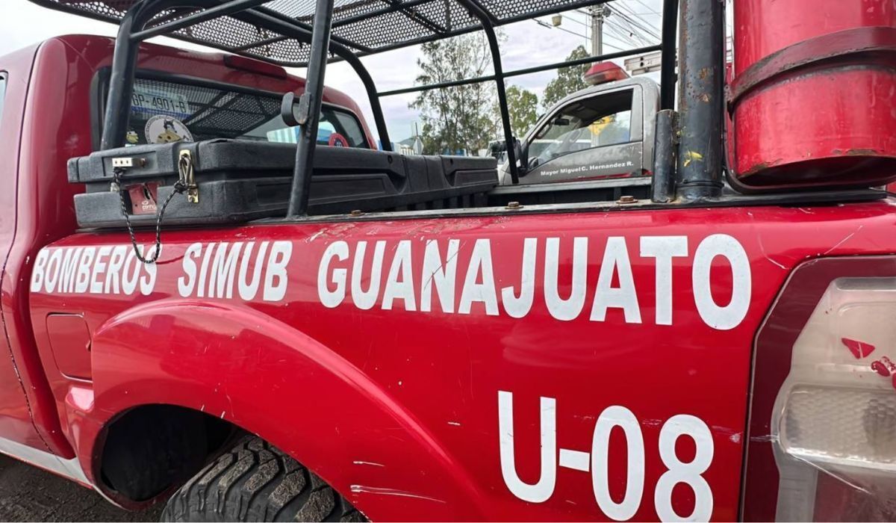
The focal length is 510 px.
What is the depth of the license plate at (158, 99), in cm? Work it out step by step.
Endpoints: (131, 99), (192, 111)
Physical size ≈ 25.5 cm
Apparent size = √((192 - 131)² + (111 - 99)²) = 62 px
Depth = focal length × physical size / apparent size = 510 × 25.5 / 62 = 209.8 cm
